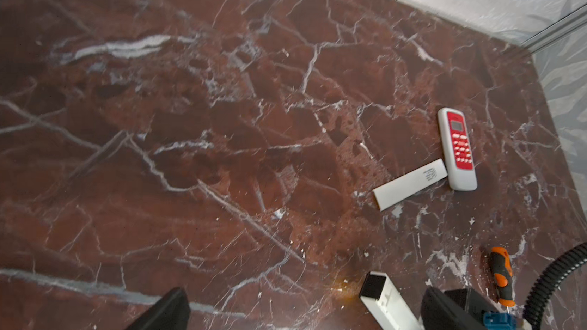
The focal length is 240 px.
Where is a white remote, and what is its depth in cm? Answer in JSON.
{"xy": [451, 118], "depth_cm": 40.8}
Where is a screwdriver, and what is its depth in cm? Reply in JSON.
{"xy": [501, 262], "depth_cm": 36.7}
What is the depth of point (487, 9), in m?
0.555
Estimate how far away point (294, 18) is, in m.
0.345
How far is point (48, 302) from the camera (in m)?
0.182
